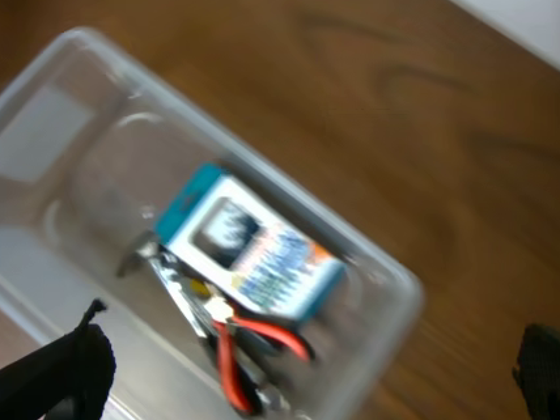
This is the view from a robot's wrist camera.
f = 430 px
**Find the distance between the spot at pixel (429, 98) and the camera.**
38.4 cm

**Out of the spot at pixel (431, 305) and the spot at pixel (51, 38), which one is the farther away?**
The spot at pixel (51, 38)

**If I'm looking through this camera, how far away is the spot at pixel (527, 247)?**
36.0 cm

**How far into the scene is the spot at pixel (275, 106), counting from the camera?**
39.9 cm

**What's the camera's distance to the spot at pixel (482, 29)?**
38.6 cm

